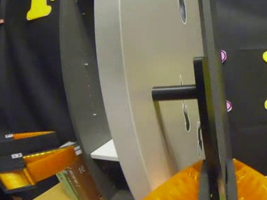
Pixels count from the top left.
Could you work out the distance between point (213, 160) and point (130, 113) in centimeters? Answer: 6.2 cm
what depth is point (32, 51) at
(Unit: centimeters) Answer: 97.2 cm
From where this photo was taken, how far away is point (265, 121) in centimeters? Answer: 86.7 cm
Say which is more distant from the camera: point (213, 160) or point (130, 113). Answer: point (213, 160)
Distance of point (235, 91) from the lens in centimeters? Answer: 86.5 cm
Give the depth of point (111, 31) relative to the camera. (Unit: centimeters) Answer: 8.8 cm
